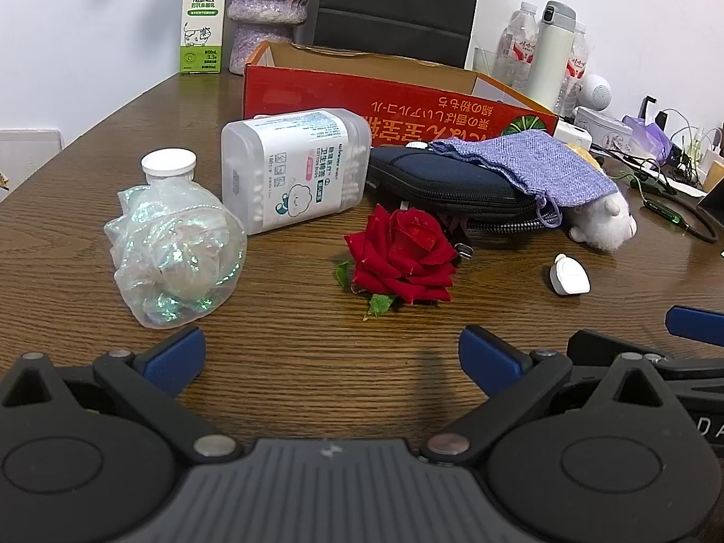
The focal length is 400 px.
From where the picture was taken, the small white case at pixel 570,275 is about 217 millimeters away.
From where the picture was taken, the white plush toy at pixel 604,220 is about 255 millimeters away.
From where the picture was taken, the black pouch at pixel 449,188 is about 203 millimeters away.
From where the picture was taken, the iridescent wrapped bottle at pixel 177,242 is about 149 millimeters away.
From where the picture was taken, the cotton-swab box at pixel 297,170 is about 218 millimeters away.
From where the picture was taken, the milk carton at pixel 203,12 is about 564 millimeters away.
